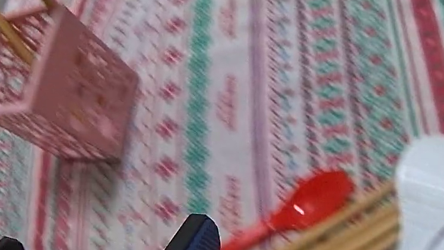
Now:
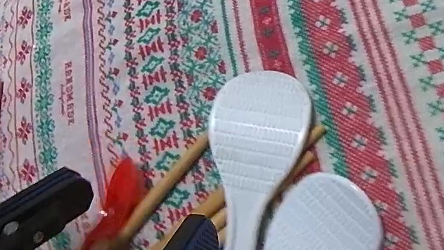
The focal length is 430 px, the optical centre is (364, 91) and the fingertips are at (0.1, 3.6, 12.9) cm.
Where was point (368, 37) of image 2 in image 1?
out of view
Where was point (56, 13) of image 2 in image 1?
[216, 29]
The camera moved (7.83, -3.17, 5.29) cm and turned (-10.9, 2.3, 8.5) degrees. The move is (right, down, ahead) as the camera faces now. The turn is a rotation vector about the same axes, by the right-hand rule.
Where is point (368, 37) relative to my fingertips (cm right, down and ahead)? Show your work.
Same point in image 1: out of view, so can't triangulate
Depth by eye ≈ 19.5 cm
Right of the camera = (x − centre x) × depth / focal length = (368 − 364) × 19.5 / 430 = 0.2 cm
Down from the camera = (y − centre y) × depth / focal length = (37 − 91) × 19.5 / 430 = -2.4 cm
Offset = (right, down, depth) − fingertips = (0.2, -2.4, 19.5) − (0.1, 3.6, 12.9) = (0.1, -6.0, 6.6) cm
Between the fingers? no
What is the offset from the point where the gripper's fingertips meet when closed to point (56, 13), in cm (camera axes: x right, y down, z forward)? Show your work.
Same point in image 1: (216, 29)
Lens distortion: too large to triangulate
Depth by eye ≈ 23.6 cm
Right of the camera ≈ -21.2 cm
Down from the camera ≈ -5.4 cm
Offset = (right, down, depth) − fingertips = (-21.2, -5.4, 23.6) − (0.1, 3.6, 12.9) = (-21.3, -9.0, 10.7) cm
Between the fingers? no
